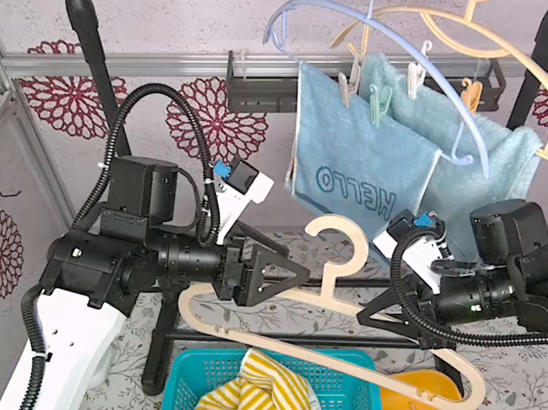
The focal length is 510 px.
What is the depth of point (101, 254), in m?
0.458
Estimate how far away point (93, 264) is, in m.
0.455
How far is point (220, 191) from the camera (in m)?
0.549
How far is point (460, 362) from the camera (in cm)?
60.5
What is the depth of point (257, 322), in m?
1.072
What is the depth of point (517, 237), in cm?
49.7
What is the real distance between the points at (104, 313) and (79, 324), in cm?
2.2
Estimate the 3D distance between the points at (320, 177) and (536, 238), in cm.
42.3
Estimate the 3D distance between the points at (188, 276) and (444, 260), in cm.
27.7
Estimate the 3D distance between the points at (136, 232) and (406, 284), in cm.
29.7
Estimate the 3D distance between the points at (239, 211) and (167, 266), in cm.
9.6
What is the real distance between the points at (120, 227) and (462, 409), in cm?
45.2
